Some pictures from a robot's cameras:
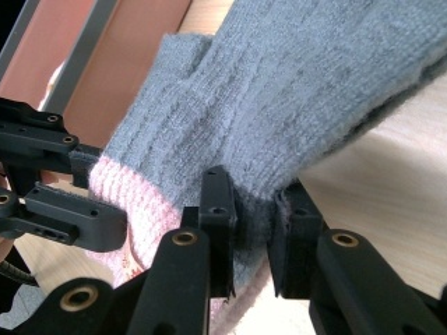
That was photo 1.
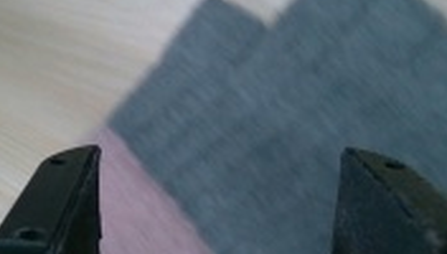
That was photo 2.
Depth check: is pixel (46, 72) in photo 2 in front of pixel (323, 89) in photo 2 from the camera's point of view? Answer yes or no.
no
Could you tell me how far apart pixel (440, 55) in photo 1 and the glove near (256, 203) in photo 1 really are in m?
0.060 metres
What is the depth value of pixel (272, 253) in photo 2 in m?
0.172 metres
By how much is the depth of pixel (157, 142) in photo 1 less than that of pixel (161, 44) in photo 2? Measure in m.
0.107 metres
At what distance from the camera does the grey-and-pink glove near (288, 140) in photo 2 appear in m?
0.184 metres
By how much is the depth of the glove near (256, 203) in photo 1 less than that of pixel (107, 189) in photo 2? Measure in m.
0.098 metres
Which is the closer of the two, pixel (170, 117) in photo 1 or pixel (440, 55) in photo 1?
pixel (440, 55) in photo 1
